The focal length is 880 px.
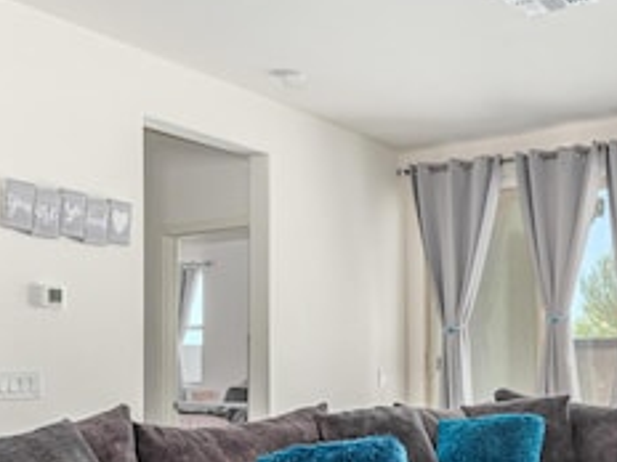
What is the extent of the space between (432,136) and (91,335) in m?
2.70

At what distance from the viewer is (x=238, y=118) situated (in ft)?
16.2

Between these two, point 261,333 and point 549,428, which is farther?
point 261,333

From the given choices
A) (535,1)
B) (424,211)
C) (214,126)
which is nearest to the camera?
(535,1)

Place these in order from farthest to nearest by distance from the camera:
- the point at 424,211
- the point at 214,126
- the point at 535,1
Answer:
the point at 424,211, the point at 214,126, the point at 535,1

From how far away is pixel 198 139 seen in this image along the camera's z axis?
4.80 metres

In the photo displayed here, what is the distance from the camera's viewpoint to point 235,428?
9.73 ft

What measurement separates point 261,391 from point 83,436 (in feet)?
7.97

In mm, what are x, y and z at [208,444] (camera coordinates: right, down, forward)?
(-311, 684, 2804)

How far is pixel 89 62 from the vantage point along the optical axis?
13.8ft

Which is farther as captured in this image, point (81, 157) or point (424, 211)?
point (424, 211)

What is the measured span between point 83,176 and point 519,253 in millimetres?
2813

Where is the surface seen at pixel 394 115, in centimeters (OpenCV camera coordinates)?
(53, -67, 535)

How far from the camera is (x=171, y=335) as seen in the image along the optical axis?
610cm

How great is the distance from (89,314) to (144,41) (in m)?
1.27

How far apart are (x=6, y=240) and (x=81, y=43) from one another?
3.17 feet

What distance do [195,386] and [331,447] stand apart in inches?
174

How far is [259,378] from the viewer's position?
4936 mm

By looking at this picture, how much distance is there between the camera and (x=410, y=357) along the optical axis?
593 centimetres

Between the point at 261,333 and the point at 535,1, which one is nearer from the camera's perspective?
the point at 535,1

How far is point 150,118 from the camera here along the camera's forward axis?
4.48m

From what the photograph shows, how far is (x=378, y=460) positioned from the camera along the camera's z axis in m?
2.83

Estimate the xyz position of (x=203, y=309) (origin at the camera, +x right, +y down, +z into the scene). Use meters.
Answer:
(-0.81, 0.65, 7.23)
